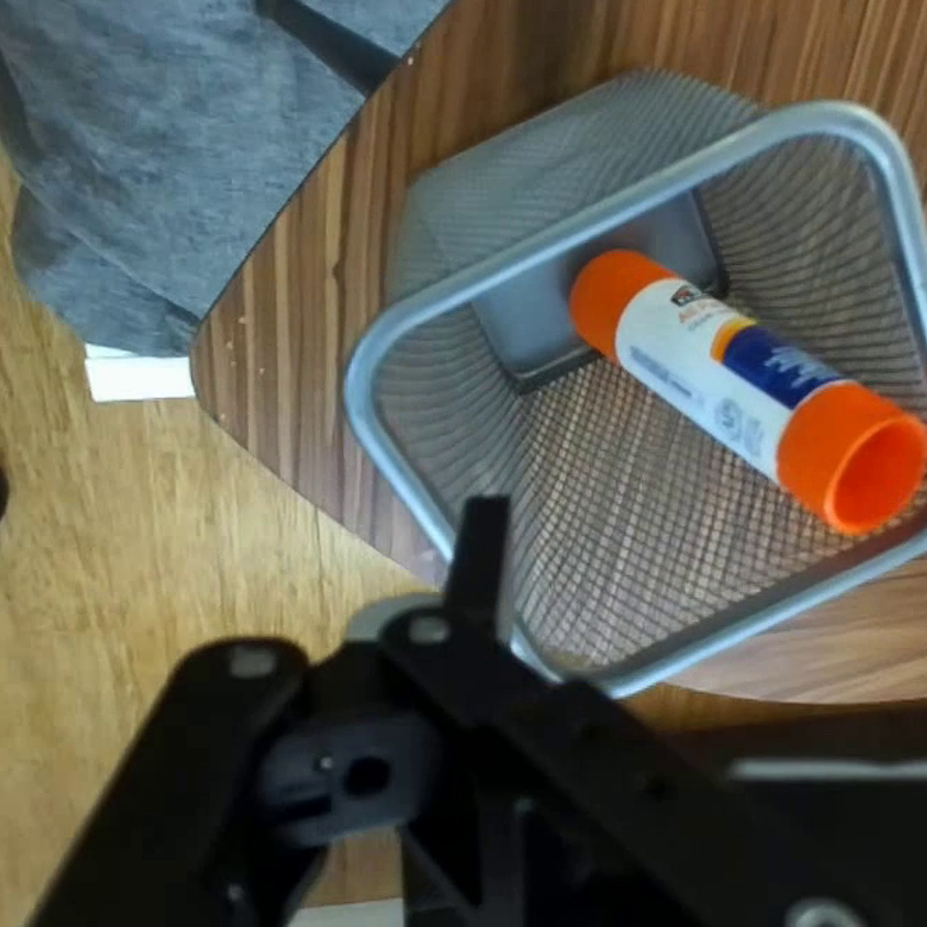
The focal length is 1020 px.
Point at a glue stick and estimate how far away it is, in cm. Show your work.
Position in the image: (707, 362)
Edges: (710, 434), (781, 339)
Apparent size = √((781 − 710)² + (434 − 339)²) = 119 px
Real size ≈ 2.6 cm
Distance = focal length × real size ÷ apparent size = 1020 × 2.6 ÷ 119 = 22.3 cm
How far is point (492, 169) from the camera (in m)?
0.226
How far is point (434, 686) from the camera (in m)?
0.107
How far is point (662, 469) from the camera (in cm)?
32.5
